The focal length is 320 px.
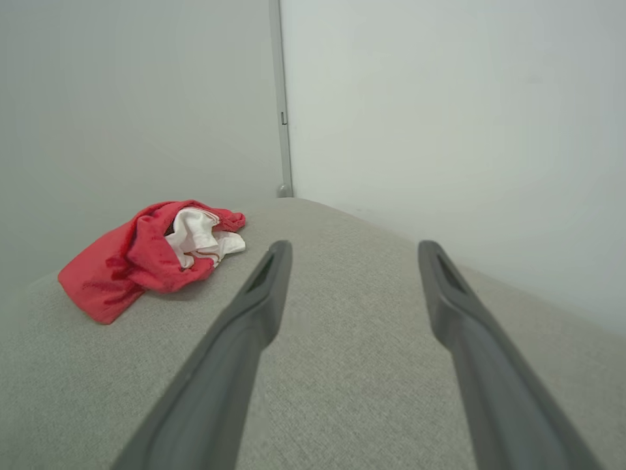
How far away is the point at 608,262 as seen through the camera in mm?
427

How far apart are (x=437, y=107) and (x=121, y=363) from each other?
0.612m

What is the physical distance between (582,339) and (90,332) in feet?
1.729

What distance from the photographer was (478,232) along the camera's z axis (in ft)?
1.919

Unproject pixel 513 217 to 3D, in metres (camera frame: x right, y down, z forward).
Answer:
(0.355, -0.031, 0.522)

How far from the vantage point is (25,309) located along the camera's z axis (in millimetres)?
399

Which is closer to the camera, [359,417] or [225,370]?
[225,370]

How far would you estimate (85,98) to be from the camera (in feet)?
2.201

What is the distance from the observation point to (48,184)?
2.268 feet

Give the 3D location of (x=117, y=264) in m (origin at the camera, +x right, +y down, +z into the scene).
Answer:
(-0.220, 0.033, 0.381)

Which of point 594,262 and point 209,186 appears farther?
point 209,186

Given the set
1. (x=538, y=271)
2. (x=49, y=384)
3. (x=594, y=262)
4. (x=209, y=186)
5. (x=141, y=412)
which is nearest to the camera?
(x=141, y=412)

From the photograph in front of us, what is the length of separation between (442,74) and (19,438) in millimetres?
719

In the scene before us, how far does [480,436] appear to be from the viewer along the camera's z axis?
0.195 ft

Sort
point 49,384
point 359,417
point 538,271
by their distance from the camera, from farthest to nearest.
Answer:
point 538,271, point 49,384, point 359,417

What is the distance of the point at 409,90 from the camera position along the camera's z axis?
24.12 inches

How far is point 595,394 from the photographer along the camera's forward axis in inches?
9.64

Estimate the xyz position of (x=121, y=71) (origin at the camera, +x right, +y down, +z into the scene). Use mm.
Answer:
(-395, -339, 685)

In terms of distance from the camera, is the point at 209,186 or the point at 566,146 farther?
the point at 209,186

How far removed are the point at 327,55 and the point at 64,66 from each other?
20.97 inches

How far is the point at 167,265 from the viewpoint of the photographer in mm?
376

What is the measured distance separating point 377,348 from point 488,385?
256 mm

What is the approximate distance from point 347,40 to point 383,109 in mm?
179
